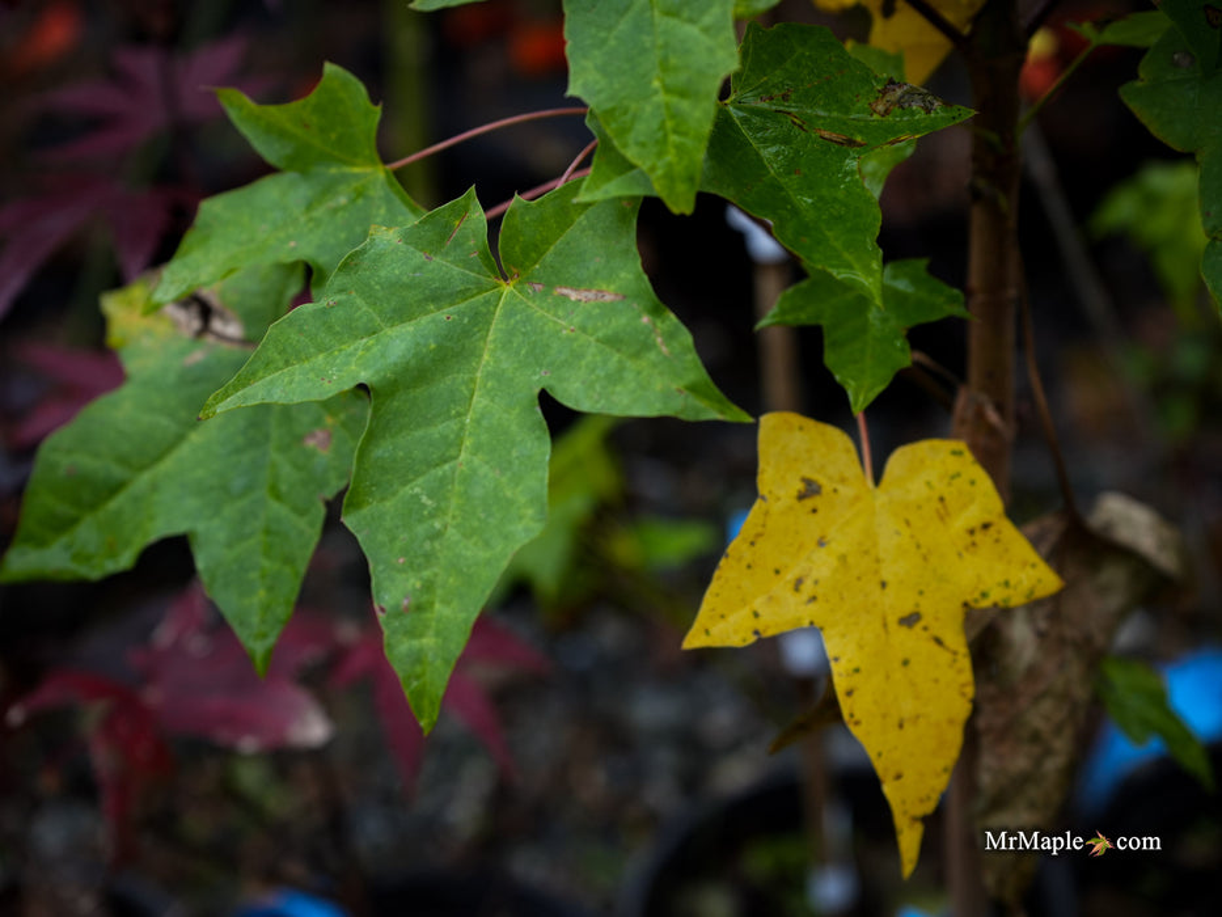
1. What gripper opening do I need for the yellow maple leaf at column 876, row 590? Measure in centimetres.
6.8
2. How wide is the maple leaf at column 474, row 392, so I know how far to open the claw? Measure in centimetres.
9.0
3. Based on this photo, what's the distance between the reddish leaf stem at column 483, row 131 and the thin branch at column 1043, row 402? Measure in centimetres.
13.4
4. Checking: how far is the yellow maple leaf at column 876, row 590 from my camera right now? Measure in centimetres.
25.3
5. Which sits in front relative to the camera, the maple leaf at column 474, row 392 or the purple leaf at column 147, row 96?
maple leaf
